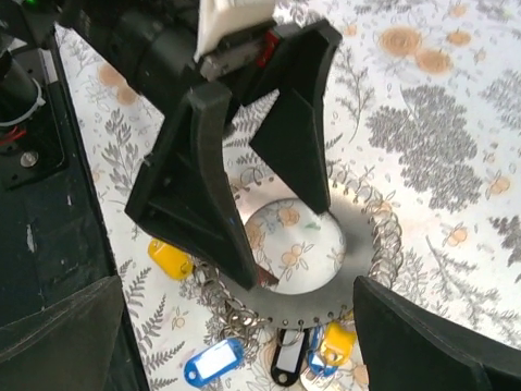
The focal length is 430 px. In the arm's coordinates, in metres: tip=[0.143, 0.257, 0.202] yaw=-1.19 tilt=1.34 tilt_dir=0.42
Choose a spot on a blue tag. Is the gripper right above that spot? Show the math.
Blue tag: at (223, 356)
Where the gripper would land: (280, 368)
Offset right in the picture ≈ -0.043 m
Offset up in the picture ≈ 0.010 m
Picture right, in the arm's axes = (cos(yaw), sin(yaw)) = (cos(-1.19), sin(-1.19)) = (0.372, -0.928)
Picture up, in the arm's axes = (-sin(yaw), cos(yaw)) = (0.928, 0.372)
Move = offset right × picture right + offset up × picture up = -0.043 × (0.372, -0.928) + 0.010 × (0.928, 0.372) = (-0.007, 0.044) m
Target = tip + move = (0.143, 0.257) + (-0.007, 0.044) = (0.136, 0.301) m
Distance to move = √((-0.007)² + 0.044²) = 0.045 m
Lined up (within 0.02 m)? 0.045 ≥ 0.02, so no
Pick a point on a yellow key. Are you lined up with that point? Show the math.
Yellow key: at (177, 265)
Where the gripper would land: (280, 368)
Offset right in the picture ≈ -0.083 m
Offset up in the picture ≈ 0.085 m
Picture right, in the arm's axes = (cos(yaw), sin(yaw)) = (cos(-1.19), sin(-1.19)) = (0.372, -0.928)
Picture up, in the arm's axes = (-sin(yaw), cos(yaw)) = (0.928, 0.372)
Move = offset right × picture right + offset up × picture up = -0.083 × (0.372, -0.928) + 0.085 × (0.928, 0.372) = (0.048, 0.109) m
Target = tip + move = (0.143, 0.257) + (0.048, 0.109) = (0.191, 0.366) m
Distance to move = √(0.048² + 0.109²) = 0.119 m
Lined up (within 0.02 m)? 0.119 ≥ 0.02, so no
